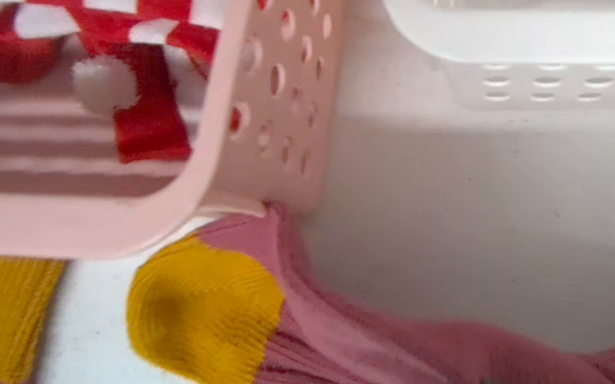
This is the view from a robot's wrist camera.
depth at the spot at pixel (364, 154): 18.2 cm
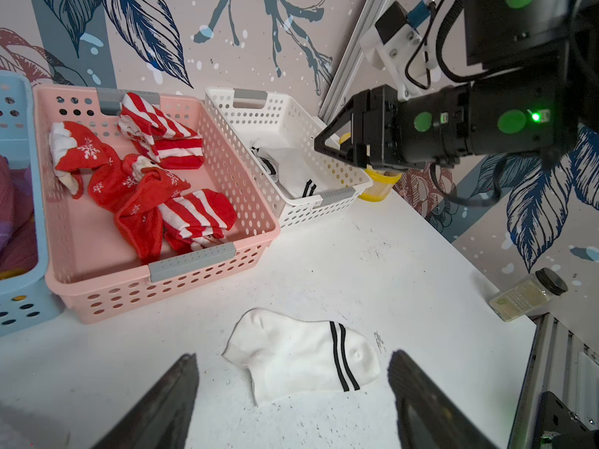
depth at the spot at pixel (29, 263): 21.6 cm
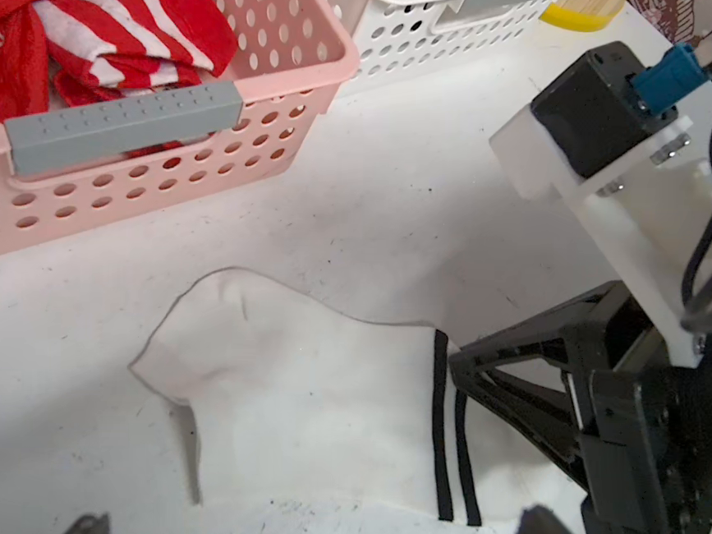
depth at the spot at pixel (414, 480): 24.9 cm
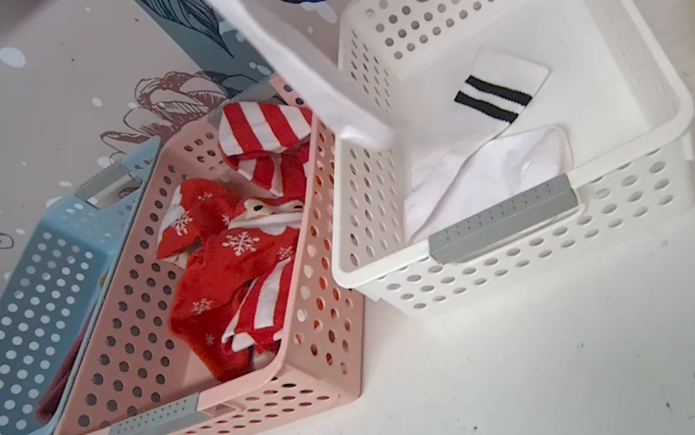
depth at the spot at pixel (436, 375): 31.7 cm
